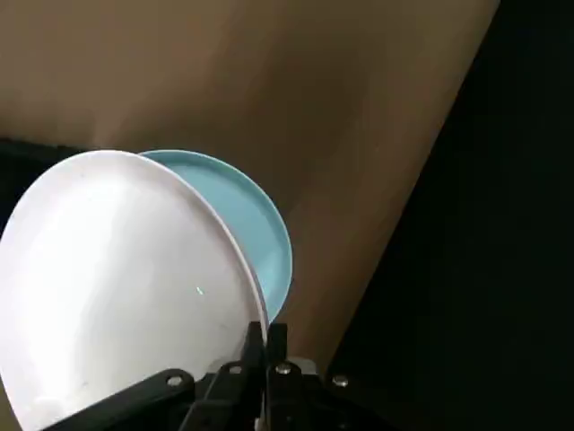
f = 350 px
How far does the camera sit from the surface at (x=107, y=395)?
7.0 in
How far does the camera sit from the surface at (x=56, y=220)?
7.0 in
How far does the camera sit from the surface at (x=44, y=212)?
6.9 in
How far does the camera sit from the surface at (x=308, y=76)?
15.1 in
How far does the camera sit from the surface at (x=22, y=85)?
9.2 in
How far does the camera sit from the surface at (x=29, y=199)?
6.7 in
